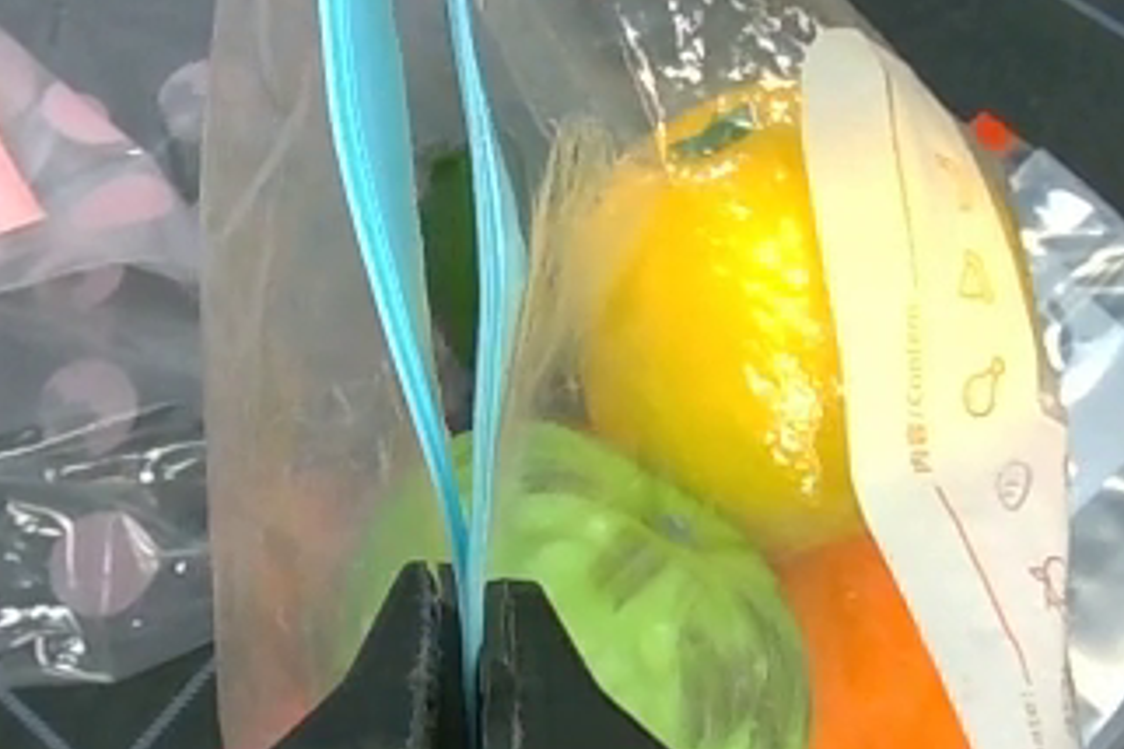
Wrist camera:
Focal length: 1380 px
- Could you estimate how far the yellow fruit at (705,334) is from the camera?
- 0.200 meters.
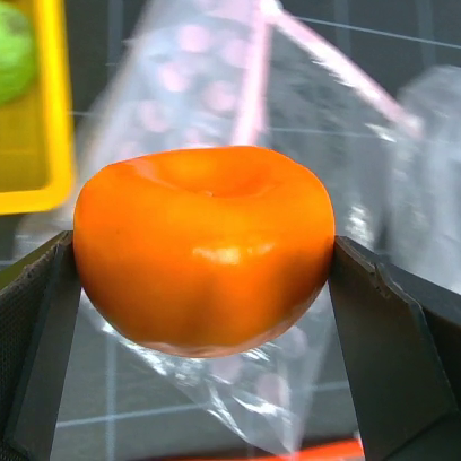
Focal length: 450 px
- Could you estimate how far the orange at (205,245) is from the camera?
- 0.105 meters.
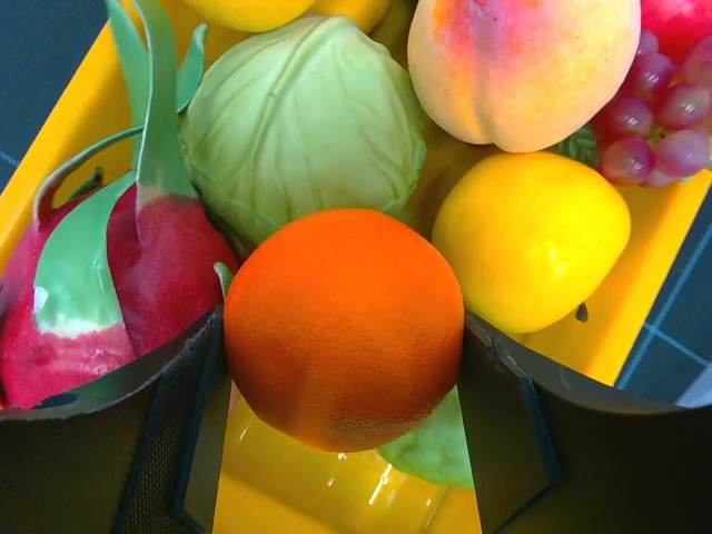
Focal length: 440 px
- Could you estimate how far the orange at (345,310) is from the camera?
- 0.110 meters.
